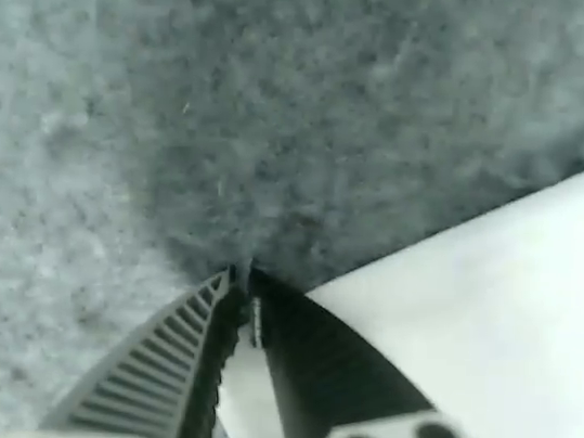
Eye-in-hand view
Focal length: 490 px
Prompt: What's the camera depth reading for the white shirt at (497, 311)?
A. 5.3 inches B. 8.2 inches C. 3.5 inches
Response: A. 5.3 inches

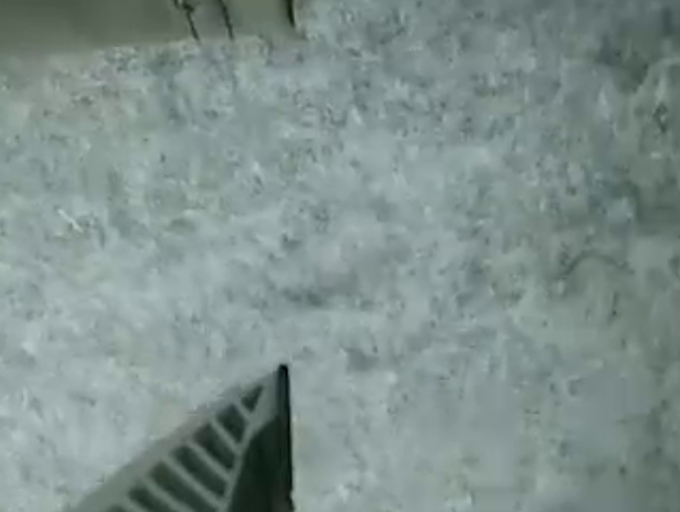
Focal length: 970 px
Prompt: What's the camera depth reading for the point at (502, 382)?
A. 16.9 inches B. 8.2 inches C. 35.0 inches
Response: B. 8.2 inches

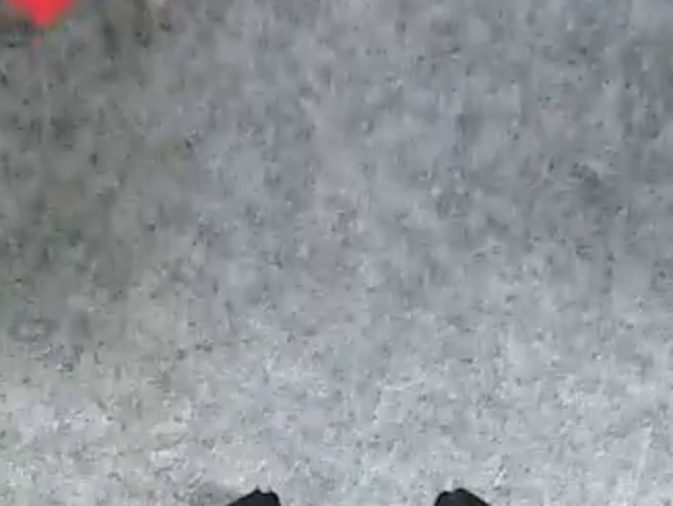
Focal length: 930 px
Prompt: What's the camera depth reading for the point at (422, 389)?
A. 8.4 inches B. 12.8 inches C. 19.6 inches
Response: A. 8.4 inches

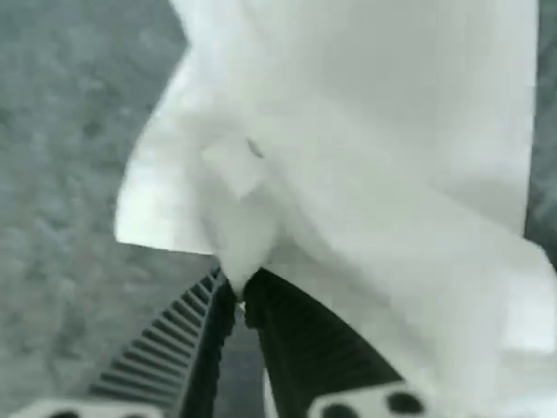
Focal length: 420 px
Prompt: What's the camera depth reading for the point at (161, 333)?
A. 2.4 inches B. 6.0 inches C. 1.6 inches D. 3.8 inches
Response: D. 3.8 inches

